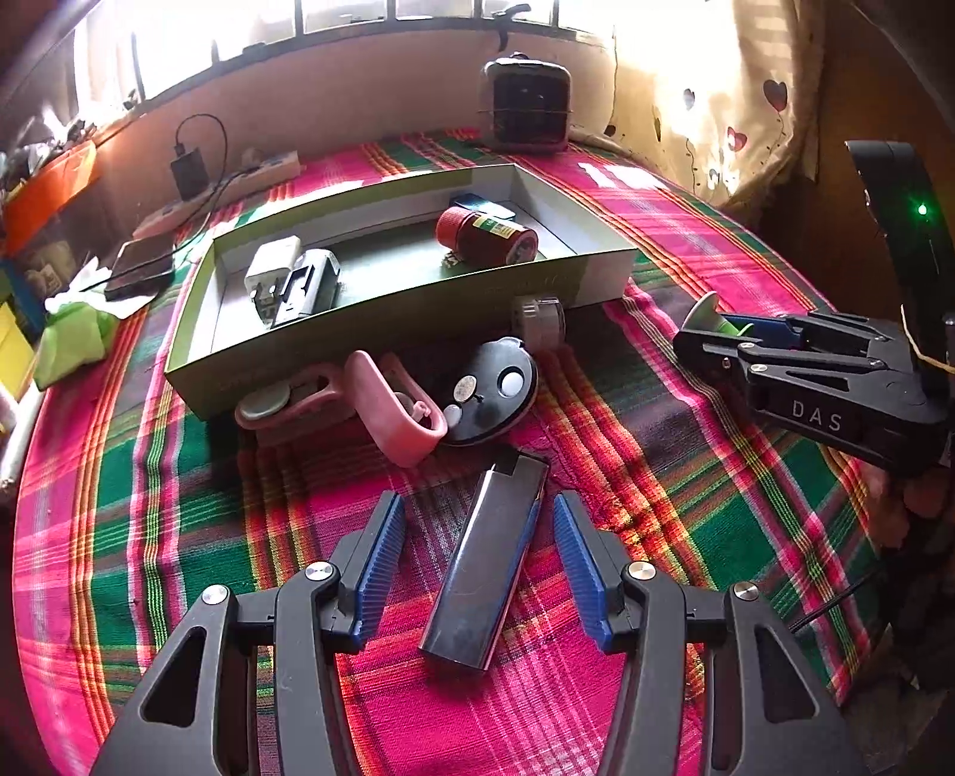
<question>Relative to the power strip, is the camera's pointing error a leftward one?</question>
<answer>No</answer>
<question>After turning this image 90 degrees to the left, is the power strip in the top or bottom half?</question>
<answer>Bottom</answer>
<question>If a laser pointer held at the red jar put its dot on the white plug, in which direction across the image was it shining, left or right?</question>
<answer>Left</answer>
<question>When swapping the red jar and the white plug, which object travels toward the right of the frame: the red jar or the white plug?</question>
<answer>The white plug</answer>
